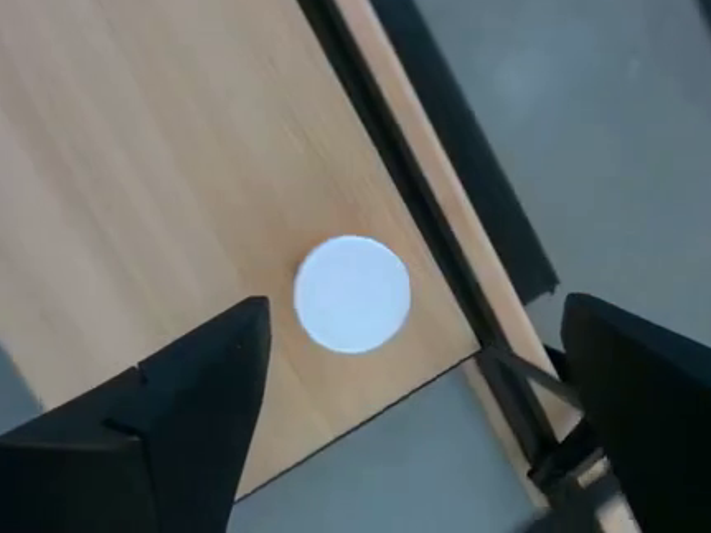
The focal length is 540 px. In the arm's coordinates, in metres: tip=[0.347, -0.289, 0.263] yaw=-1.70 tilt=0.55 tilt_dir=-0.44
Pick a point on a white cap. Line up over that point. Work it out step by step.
White cap: at (352, 279)
Where the gripper would land: (357, 322)
Gap right in the picture ≈ -0.002 m
Gap up in the picture ≈ 0.016 m
Picture right, in the arm's axes = (cos(yaw), sin(yaw)) = (cos(-1.70), sin(-1.70)) = (-0.129, -0.992)
Picture up, in the arm's axes = (-sin(yaw), cos(yaw)) = (0.992, -0.129)
Move = gap right * picture right + gap up * picture up = -0.002 * (-0.129, -0.992) + 0.016 * (0.992, -0.129) = (0.016, 0.000) m
Target = tip + move = (0.347, -0.289) + (0.016, 0.000) = (0.363, -0.289) m
Length of the move = sqrt(0.016^2 + 0.000^2) = 0.016 m
Lined up to begin with (within 0.02 m)? 0.016 < 0.02, so yes
